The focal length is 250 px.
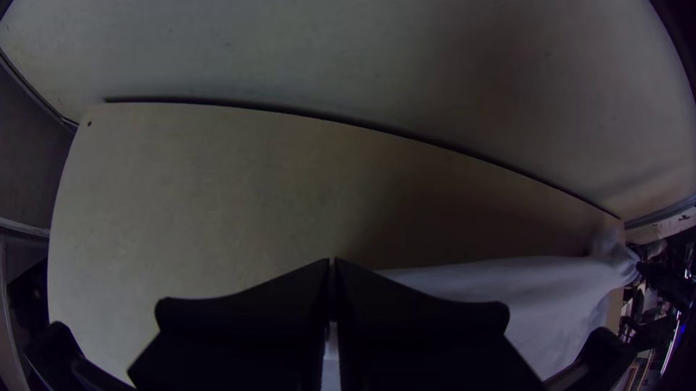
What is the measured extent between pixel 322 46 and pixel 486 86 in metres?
0.14

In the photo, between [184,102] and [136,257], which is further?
[184,102]

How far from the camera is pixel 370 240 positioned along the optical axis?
214 mm

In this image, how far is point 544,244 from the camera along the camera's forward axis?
269mm

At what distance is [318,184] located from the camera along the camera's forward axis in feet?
0.71

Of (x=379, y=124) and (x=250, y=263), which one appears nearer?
(x=250, y=263)

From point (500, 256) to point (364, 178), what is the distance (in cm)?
18.0

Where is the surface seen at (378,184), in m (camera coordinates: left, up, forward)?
(-0.028, 0.010, 0.231)

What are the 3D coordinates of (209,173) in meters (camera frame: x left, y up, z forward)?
(0.122, 0.020, 0.197)

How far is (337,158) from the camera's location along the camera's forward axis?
22.8 cm

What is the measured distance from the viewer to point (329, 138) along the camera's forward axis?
23.2cm

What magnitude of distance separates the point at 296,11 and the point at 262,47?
4.6 cm

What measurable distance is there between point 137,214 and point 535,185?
1.589 ft

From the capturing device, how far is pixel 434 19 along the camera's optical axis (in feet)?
0.42

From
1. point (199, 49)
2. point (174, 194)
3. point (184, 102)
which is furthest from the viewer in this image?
point (184, 102)

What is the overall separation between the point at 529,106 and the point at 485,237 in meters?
0.14

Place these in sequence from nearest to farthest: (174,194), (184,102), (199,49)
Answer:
(199,49) → (174,194) → (184,102)

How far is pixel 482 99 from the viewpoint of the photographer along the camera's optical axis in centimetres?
19.6

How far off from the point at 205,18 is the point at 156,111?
12.6 centimetres

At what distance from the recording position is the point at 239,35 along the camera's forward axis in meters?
0.15

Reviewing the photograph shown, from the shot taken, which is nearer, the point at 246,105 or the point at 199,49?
the point at 199,49

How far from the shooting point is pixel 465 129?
244mm

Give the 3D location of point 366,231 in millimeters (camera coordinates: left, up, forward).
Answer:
(-16, -31, 216)
